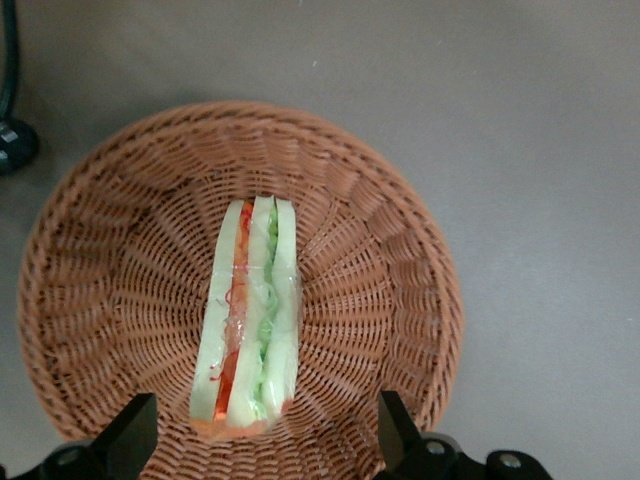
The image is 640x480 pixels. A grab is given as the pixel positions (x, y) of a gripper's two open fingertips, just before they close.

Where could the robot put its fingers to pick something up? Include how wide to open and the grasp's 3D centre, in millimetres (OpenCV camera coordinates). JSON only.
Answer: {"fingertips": [[197, 300], [318, 305]], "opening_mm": 80, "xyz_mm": [-43, 38, 256]}

